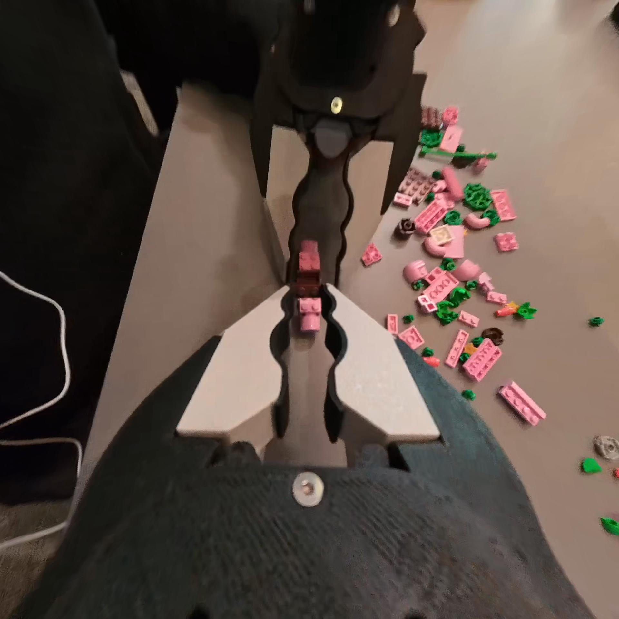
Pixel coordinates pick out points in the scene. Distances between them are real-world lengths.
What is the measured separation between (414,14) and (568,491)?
316mm

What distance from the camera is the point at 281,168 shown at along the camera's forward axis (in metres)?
0.162

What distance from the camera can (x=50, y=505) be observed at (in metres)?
0.392

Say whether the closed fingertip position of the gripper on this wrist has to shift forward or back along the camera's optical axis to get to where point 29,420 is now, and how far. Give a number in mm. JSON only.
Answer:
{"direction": "forward", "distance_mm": 40}

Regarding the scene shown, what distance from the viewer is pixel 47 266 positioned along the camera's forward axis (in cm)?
17.3

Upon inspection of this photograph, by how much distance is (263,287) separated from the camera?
215 mm

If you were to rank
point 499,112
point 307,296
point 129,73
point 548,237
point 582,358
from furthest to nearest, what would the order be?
point 129,73
point 499,112
point 548,237
point 582,358
point 307,296

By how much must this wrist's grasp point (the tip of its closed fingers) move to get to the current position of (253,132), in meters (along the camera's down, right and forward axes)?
(-0.091, -0.034, 0.002)

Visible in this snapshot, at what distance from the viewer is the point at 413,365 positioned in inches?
3.26

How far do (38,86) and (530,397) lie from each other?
1.332 ft

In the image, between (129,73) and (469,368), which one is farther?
(129,73)

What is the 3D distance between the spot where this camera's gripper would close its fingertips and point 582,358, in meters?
0.243

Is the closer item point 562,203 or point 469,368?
point 469,368

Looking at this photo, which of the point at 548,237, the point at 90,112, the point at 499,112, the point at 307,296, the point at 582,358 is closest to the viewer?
the point at 307,296

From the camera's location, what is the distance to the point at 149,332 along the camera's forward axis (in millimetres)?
201

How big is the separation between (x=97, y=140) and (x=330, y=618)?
28.8 centimetres

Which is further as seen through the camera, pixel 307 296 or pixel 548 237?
pixel 548 237

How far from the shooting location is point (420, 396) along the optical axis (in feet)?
0.239

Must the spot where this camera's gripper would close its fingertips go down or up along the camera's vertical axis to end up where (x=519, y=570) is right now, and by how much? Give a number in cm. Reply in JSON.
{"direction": "down", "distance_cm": 5.5}

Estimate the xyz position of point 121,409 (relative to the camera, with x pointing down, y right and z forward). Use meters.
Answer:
(0.072, -0.135, 0.186)

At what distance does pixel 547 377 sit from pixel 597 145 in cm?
26.4

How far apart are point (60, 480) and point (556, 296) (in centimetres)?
48.3

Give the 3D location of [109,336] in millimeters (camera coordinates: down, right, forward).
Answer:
(22, -162, 211)

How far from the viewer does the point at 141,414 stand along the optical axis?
0.222ft

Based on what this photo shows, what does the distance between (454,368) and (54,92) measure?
1.130ft

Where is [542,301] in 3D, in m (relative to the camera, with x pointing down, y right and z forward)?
(-0.007, 0.204, 0.227)

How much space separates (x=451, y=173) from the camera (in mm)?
243
